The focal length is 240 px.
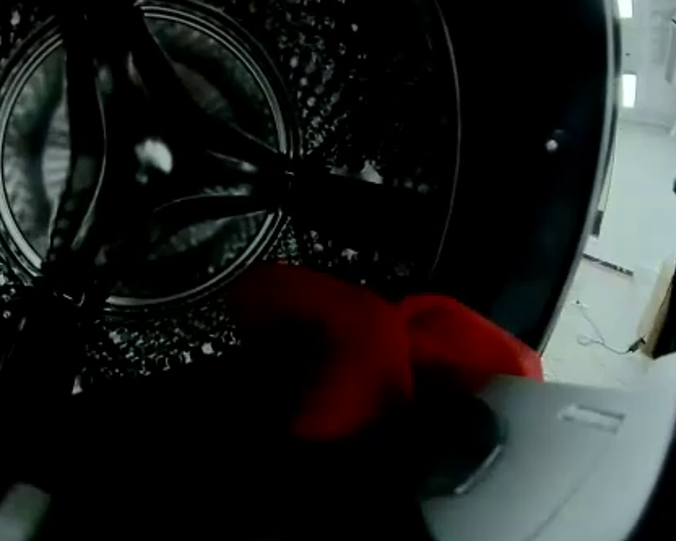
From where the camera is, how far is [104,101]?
199mm

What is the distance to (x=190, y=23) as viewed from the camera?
0.715 ft

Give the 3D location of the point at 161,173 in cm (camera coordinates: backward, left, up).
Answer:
(-32.8, 29.4, 15.5)

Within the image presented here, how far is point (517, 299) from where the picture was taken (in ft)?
0.463

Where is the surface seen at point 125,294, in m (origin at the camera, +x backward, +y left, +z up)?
(-0.332, 0.351, -0.053)

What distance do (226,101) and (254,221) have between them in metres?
0.236

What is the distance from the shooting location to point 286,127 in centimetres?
40.3

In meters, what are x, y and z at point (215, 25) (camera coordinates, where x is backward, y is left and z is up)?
(-0.237, 0.188, 0.375)

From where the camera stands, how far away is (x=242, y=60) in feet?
1.001

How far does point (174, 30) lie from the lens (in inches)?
8.24

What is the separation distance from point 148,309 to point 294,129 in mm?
415

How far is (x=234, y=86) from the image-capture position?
0.323m

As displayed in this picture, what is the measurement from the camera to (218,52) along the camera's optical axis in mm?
276

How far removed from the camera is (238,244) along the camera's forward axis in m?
0.464
